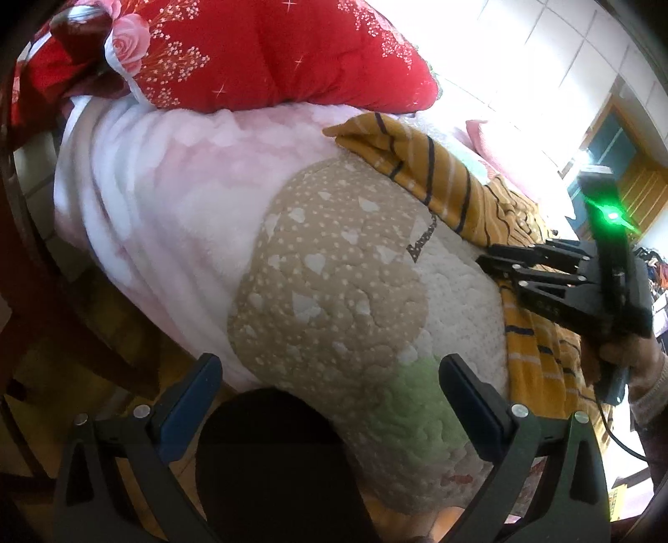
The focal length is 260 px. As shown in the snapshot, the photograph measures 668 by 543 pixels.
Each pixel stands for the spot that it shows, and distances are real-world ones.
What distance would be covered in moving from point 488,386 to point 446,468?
113mm

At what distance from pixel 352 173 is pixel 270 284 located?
0.128 metres

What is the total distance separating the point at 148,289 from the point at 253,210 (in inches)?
6.92

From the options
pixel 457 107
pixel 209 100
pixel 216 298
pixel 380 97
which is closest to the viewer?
pixel 216 298

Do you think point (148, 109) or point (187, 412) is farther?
point (148, 109)

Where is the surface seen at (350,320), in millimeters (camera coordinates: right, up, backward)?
(12, -24, -152)

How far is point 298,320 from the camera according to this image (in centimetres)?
15.9

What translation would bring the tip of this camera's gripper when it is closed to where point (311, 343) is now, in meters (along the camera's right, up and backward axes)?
(-0.011, -0.006, -0.032)

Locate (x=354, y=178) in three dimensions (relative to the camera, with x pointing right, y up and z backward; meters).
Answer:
(0.022, 0.089, -0.213)

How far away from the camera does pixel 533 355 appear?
0.467ft

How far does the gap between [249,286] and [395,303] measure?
0.094 m

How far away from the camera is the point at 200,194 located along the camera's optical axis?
0.158 metres

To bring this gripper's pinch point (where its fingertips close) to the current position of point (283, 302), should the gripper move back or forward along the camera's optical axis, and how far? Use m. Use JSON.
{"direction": "forward", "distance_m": 0.028}

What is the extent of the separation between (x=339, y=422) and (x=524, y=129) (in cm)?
249.7

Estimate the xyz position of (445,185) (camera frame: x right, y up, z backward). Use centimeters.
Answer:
(10.9, 8.8, -21.3)

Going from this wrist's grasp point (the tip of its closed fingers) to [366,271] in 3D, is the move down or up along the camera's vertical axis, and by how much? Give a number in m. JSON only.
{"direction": "up", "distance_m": 0.040}

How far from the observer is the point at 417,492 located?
0.476ft

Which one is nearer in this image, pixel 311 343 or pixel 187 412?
pixel 187 412

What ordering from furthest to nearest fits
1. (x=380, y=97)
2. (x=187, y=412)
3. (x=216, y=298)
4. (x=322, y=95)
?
(x=380, y=97) → (x=322, y=95) → (x=216, y=298) → (x=187, y=412)

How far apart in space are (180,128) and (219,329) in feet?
0.628

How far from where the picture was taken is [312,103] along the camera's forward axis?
1.150ft

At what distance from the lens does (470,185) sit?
8.23 inches

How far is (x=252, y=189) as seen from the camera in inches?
6.65

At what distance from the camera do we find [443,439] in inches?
5.27

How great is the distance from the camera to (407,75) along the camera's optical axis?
14.02 inches

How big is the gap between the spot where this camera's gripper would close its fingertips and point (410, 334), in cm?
5.1
